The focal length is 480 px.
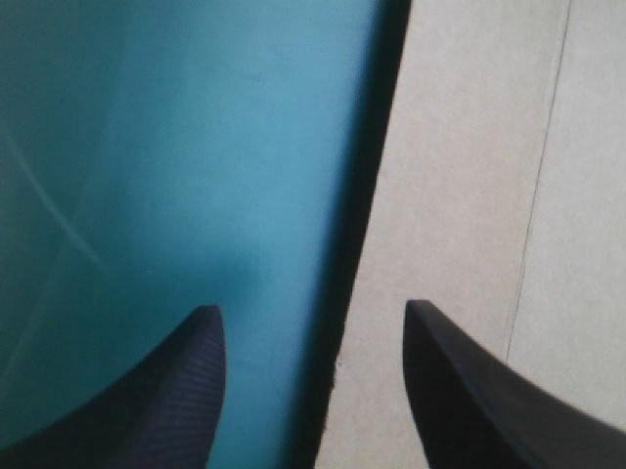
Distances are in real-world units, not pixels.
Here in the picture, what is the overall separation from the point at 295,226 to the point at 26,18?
120mm

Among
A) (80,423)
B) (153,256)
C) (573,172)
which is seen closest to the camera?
(80,423)

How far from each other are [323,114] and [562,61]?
0.14m

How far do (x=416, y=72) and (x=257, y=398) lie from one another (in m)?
0.15

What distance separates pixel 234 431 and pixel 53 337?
0.08 meters

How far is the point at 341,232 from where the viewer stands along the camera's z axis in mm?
205

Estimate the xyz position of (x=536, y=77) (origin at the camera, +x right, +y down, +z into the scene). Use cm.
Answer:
(11.3, -6.6, 24.2)

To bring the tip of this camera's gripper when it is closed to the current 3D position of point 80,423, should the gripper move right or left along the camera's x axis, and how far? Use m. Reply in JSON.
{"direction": "left", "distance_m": 0.034}

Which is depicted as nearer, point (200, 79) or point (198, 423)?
point (198, 423)

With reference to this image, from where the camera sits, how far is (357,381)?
8.19 inches

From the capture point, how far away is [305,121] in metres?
0.20

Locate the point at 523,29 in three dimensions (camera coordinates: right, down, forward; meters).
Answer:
(0.105, -0.088, 0.239)

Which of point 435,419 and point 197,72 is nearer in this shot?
point 435,419

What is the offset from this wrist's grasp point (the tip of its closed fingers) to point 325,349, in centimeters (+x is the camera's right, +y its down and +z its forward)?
(0.5, 2.7, 8.3)

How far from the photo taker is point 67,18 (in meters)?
0.17

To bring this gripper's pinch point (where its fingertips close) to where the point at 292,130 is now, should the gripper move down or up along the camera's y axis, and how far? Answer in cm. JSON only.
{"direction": "up", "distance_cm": 6.4}

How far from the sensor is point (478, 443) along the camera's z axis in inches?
2.86

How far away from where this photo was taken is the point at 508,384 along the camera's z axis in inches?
3.13

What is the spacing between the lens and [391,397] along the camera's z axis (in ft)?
0.70

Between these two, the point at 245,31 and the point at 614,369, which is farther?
the point at 614,369

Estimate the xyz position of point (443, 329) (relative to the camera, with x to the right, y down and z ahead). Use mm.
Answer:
(27, 24, 99)

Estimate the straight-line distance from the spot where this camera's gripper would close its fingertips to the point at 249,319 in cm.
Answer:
7.7

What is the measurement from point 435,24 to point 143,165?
0.471 ft

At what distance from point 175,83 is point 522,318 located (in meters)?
0.19

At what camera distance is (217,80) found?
0.616 ft

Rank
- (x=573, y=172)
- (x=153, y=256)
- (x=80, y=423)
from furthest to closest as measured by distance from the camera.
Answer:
(x=573, y=172)
(x=153, y=256)
(x=80, y=423)

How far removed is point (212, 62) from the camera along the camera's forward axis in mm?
187
